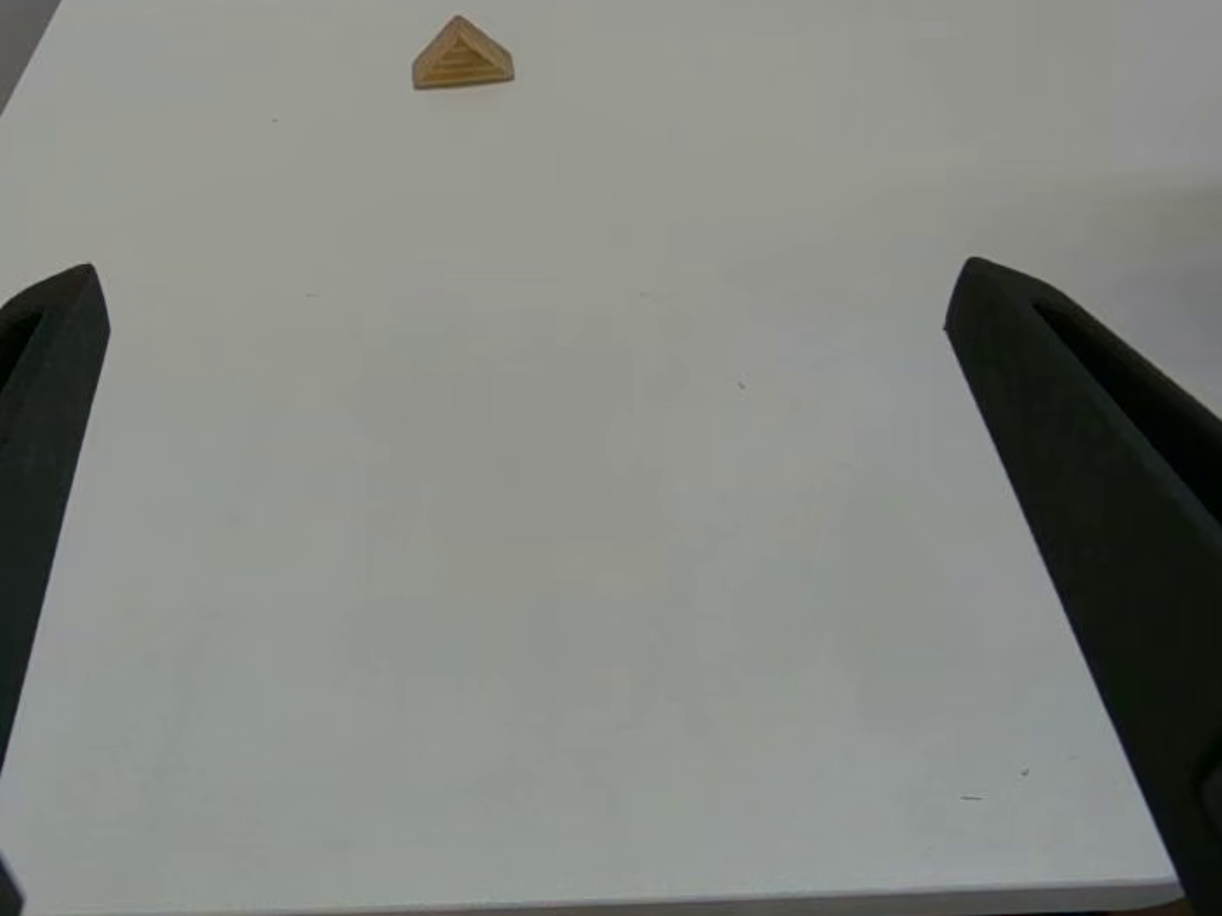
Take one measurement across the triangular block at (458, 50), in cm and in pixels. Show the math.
Real size ≈ 3.9 cm
Edge pixels: (419, 54), (502, 46)
Size in the image = √((502 - 419)² + (54 - 46)²) = 83 px
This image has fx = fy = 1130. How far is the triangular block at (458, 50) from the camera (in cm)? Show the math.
Distance from the camera = focal length · real size / size in the image = 1130 · 3.9 / 83 = 53.1 cm
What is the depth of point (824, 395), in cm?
37.6
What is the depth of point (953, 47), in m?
0.520
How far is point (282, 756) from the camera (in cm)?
30.2
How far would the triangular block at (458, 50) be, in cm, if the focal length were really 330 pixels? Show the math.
Distance from the camera = focal length · real size / size in the image = 330 · 3.9 / 83 = 15.5 cm
